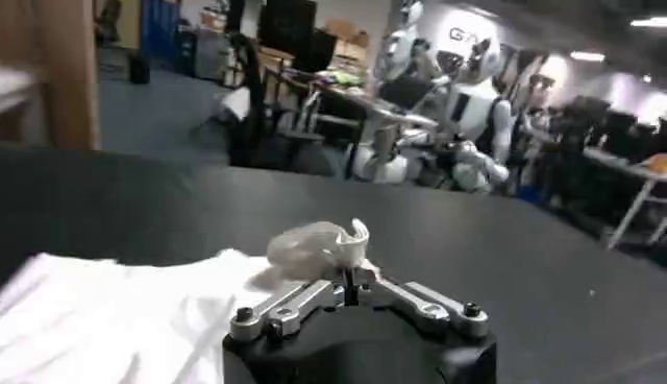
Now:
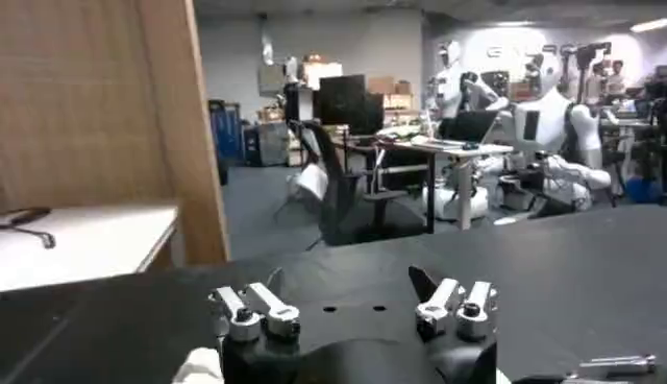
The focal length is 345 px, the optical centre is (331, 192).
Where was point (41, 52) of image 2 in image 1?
out of view
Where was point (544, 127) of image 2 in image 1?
[470, 113]
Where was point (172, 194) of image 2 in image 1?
[38, 59]
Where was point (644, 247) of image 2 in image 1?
[499, 231]
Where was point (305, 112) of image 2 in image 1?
[250, 28]
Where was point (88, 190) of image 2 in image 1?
out of view
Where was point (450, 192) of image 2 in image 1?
[372, 152]
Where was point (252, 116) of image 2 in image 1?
[194, 17]
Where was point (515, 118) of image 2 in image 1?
[449, 96]
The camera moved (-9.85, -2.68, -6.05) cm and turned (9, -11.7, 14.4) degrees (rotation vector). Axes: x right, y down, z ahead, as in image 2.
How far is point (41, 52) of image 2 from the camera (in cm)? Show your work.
Same point in image 1: out of view, so can't triangulate
Depth ≈ 108.7 cm
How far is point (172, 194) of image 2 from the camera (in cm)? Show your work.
Same point in image 1: (38, 59)
Lens distortion: small
Corrected for the turn = (38, 59) rotated by (-9, 11.7, -14.4) degrees = (135, 187)
Shift in x = 135 − 172 = -37 px
Pixels from centre = 135 − 331 = -196 px
Depth = (focal length × move right − pixels from centre × move ahead) / shift = (345 × (-9.85) − (-196) × (-6.05)) / (-37) = (-3398.25 − 1185.8) / (-37) = -4584.05 / (-37) = 123.9 cm
